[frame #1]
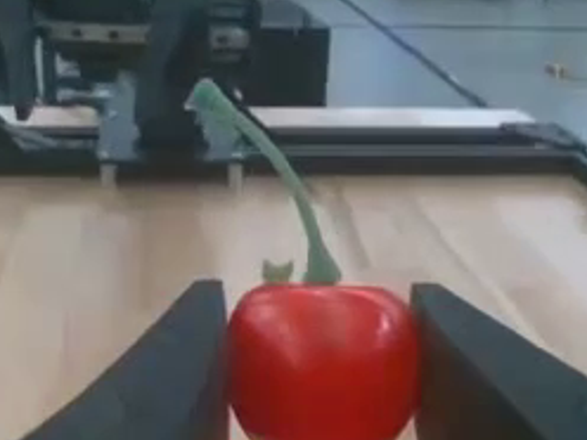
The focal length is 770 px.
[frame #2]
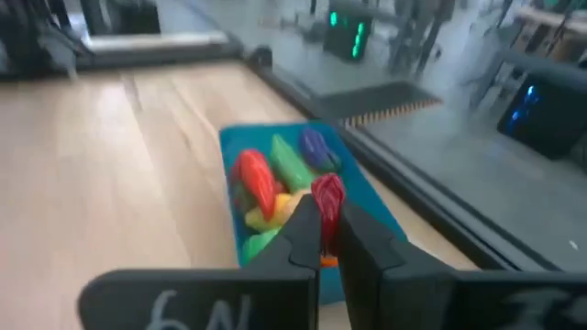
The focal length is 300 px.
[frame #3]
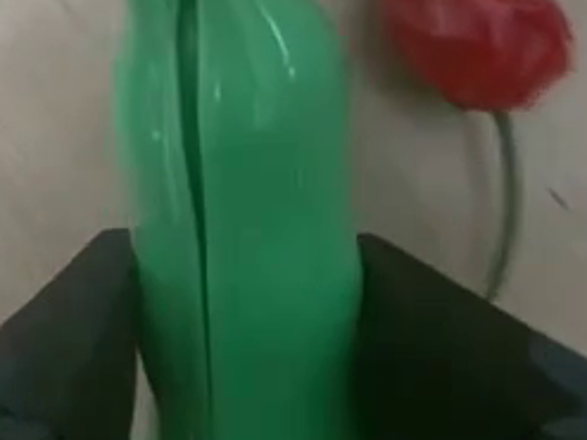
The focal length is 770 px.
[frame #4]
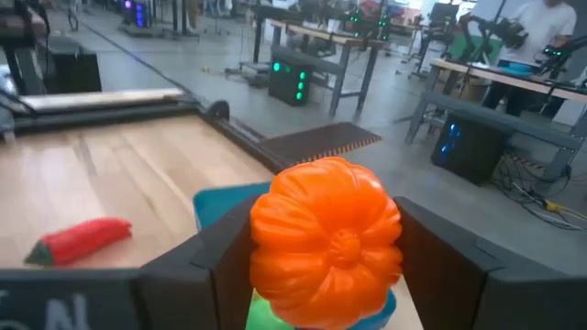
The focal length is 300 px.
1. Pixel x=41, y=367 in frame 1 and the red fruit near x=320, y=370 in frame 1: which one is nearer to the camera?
The red fruit near x=320, y=370 in frame 1.
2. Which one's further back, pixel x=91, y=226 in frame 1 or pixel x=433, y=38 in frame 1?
Pixel x=433, y=38 in frame 1.
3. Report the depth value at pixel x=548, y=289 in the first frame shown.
20.8 in.
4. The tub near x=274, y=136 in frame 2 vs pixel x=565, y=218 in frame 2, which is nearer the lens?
The tub near x=274, y=136 in frame 2.
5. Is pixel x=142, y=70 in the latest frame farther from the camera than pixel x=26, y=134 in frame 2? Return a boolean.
True
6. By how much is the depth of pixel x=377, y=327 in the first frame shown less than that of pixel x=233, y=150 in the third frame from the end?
8.8 in.
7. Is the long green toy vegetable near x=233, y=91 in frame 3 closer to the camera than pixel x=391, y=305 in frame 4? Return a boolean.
True
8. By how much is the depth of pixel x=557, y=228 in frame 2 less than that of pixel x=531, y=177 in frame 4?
40.7 in.
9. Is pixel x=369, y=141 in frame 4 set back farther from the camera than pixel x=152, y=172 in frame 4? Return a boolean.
True
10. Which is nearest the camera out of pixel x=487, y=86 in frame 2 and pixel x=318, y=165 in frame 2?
Pixel x=318, y=165 in frame 2.
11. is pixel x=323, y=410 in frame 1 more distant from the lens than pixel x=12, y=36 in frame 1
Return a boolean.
False
